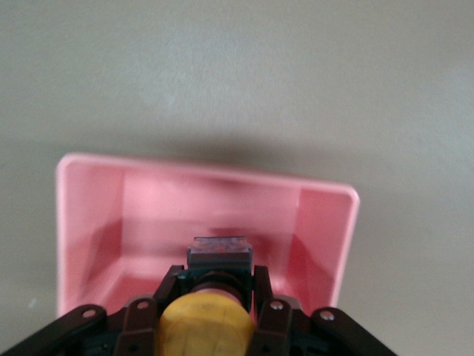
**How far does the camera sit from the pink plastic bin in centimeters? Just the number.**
20.6

